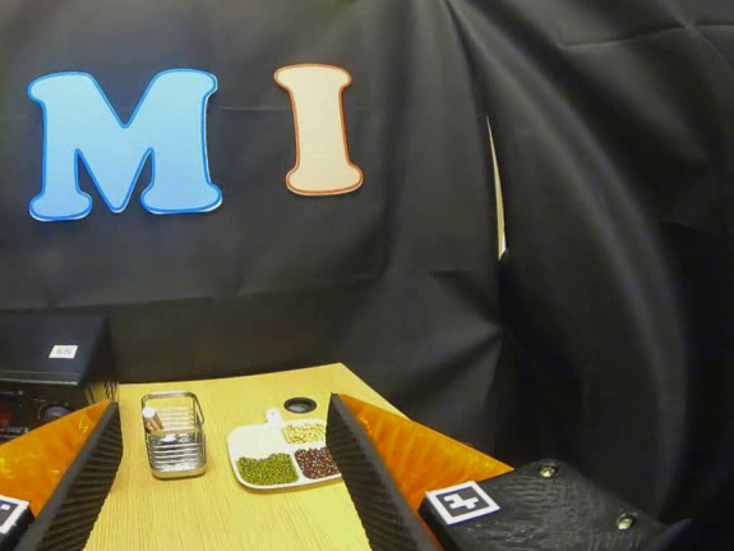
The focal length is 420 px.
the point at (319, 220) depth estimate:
75 cm
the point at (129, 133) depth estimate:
55 cm
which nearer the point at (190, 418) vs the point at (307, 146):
the point at (190, 418)
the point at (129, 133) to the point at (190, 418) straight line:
52 cm
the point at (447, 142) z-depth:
85 cm
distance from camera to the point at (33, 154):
48 cm
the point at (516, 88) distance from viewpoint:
79 cm
